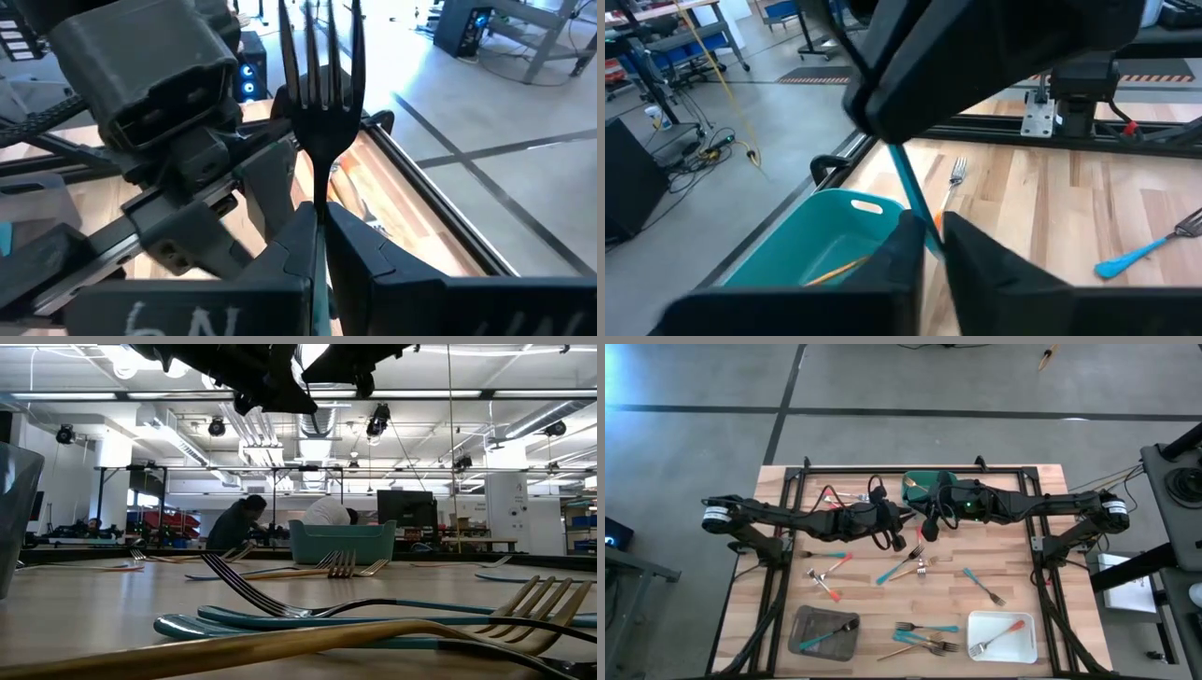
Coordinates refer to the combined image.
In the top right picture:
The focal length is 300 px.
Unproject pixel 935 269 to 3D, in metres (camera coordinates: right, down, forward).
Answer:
(0.036, 0.120, 0.369)

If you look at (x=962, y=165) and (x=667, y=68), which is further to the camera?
(x=667, y=68)

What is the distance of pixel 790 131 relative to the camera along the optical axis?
2.889m

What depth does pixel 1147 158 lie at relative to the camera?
461mm

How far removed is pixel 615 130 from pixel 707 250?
3.698 ft

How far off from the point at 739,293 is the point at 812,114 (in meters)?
3.289

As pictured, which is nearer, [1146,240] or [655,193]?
[1146,240]

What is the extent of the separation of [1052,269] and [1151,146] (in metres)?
0.279

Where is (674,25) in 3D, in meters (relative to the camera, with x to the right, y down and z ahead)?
(-3.056, -1.922, 3.943)

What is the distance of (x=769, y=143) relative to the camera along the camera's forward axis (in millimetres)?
2757

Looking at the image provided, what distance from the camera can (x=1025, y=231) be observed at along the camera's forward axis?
39.1cm

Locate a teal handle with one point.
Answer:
(908,182)

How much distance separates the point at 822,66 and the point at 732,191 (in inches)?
106.33

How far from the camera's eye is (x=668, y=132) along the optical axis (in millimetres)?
3030

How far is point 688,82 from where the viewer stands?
477.5 centimetres

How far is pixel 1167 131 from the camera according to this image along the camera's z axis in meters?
0.447

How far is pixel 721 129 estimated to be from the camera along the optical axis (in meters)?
3.150

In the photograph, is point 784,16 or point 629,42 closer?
point 629,42
